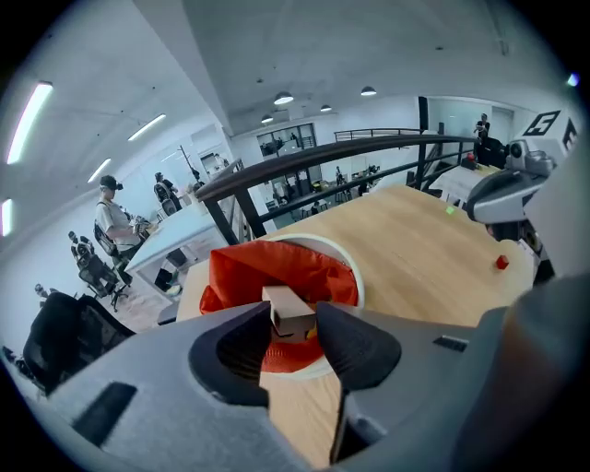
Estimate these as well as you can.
Prompt: Between the point at (289, 207) and the point at (192, 154), what's closest to the camera?
Response: point at (289, 207)

Prompt: I'm trying to tell which is farther from the camera, the point at (275, 136) or the point at (184, 144).
Response: point at (275, 136)

Prompt: The point at (253, 118) or the point at (221, 141): which one is farther away from the camera?
Response: point at (253, 118)

Prompt: From this vantage point, how far off is the point at (189, 144), in cm? Leave out the unit.
Response: 321

Prompt: Distance from the point at (192, 154) to the point at (289, 207), in cm? Leave out the unit.
Response: 474

